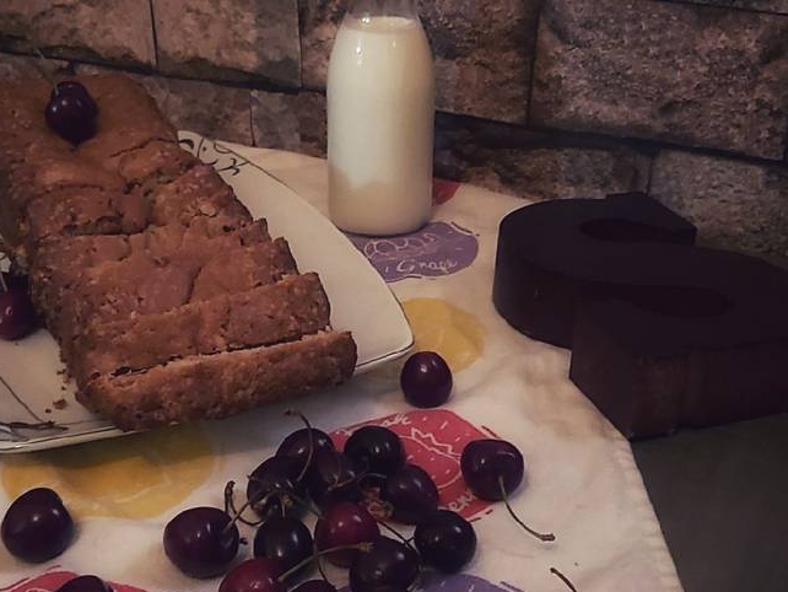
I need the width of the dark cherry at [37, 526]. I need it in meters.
0.026 m

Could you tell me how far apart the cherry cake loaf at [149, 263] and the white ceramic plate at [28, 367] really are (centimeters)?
7.3 cm

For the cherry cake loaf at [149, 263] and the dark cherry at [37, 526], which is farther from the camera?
the cherry cake loaf

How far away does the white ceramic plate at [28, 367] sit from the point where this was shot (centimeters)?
69.3 cm

